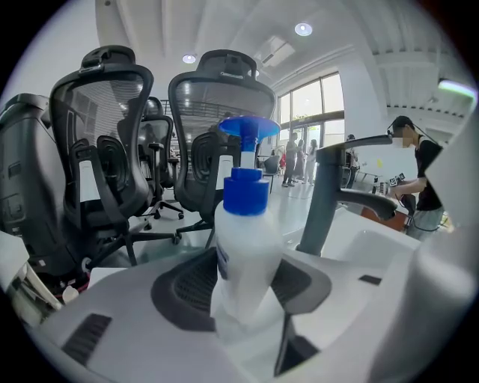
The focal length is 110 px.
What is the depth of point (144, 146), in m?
0.741
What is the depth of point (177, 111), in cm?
39.1
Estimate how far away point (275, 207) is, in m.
1.580
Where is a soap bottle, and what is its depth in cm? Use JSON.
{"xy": [248, 237], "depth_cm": 6.6}
